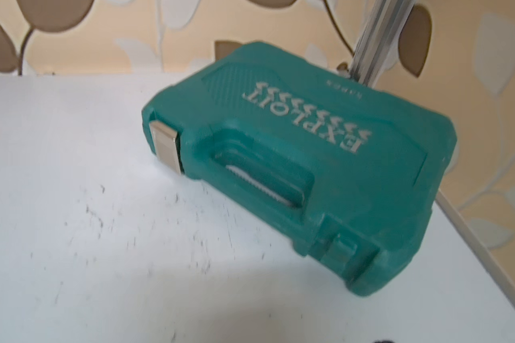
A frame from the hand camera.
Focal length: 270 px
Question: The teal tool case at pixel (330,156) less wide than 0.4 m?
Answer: Yes

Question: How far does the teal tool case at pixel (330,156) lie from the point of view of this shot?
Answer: That's 21 cm.

